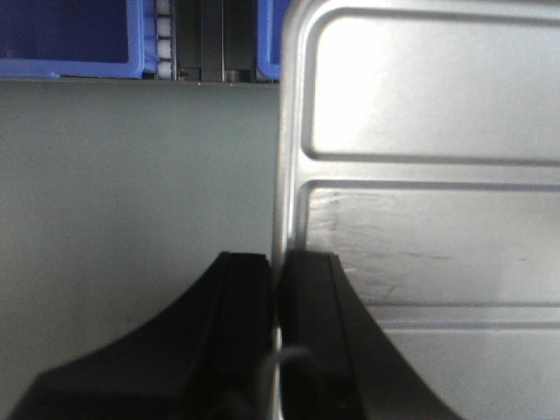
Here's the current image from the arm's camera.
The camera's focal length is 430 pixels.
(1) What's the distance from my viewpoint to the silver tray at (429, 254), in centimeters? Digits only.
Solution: 13.2
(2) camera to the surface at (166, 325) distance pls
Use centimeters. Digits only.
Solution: 7.7
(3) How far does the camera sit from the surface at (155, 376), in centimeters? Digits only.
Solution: 5.8
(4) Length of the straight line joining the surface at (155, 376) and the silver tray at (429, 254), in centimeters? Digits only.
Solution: 9.8
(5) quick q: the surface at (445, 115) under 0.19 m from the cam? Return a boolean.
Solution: true
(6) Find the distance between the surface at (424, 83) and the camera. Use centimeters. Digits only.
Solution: 12.0
